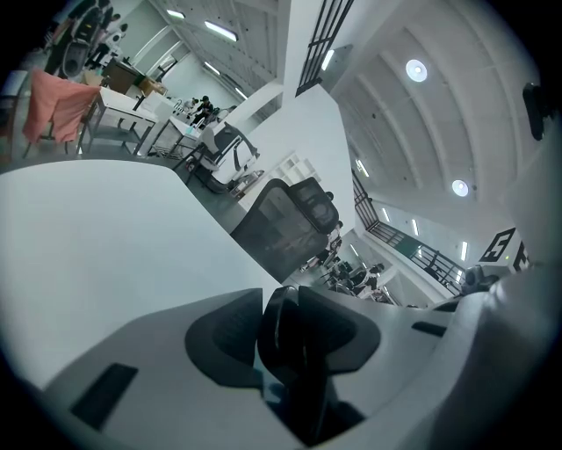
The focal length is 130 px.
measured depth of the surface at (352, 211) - 12.5 feet
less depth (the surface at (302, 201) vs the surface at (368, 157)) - the surface at (302, 201)
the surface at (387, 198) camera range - 18.5 feet
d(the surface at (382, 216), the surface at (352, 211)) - 10.7 feet
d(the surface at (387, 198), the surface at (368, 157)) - 7.4 feet
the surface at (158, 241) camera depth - 0.7 feet
